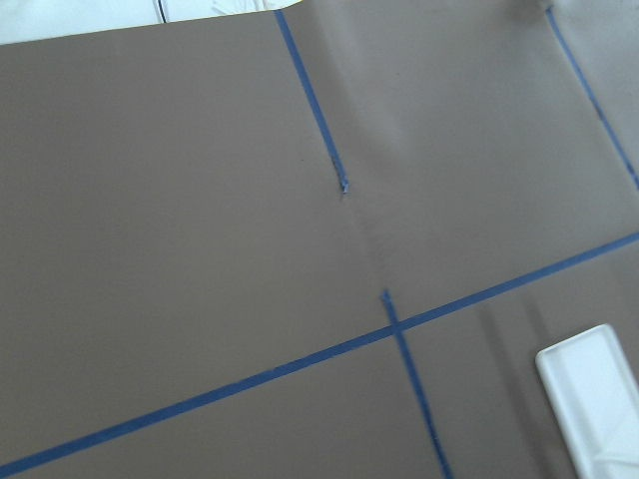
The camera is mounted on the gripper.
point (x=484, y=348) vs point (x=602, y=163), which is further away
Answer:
point (x=602, y=163)
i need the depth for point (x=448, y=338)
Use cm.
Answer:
48.9
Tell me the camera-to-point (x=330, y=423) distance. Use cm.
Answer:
43.5
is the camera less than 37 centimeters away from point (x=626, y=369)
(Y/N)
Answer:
N.
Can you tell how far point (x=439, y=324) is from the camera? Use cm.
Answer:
49.1
